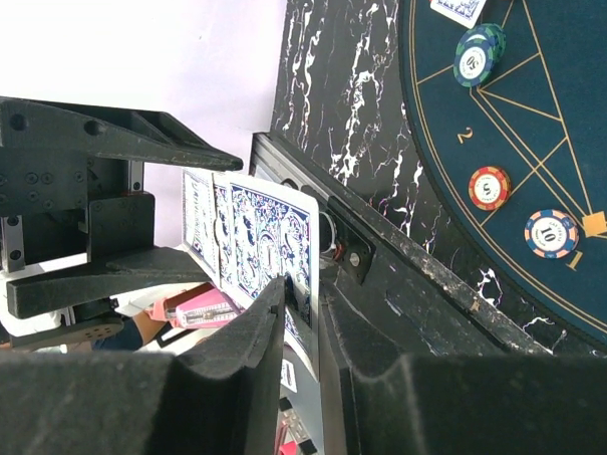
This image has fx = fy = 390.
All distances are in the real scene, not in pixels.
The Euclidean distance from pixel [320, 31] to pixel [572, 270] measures 462 millimetres.
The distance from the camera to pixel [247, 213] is 178 millimetres.
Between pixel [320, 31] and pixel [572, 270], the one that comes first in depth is pixel [572, 270].
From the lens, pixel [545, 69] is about 315 millimetres away.
